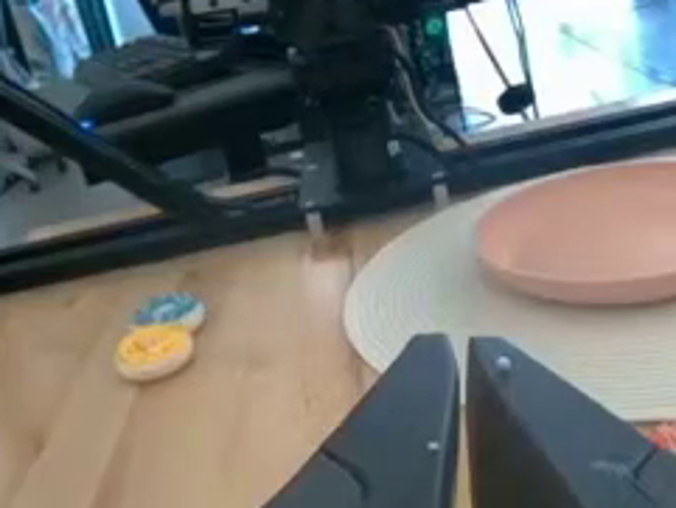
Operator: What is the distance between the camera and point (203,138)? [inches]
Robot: 40.7 inches
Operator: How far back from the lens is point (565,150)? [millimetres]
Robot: 750 millimetres
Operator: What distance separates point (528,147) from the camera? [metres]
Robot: 0.782 metres
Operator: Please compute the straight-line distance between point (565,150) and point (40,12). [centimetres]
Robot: 433.9 centimetres
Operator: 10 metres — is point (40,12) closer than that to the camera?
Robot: yes
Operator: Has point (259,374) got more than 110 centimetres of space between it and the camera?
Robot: no
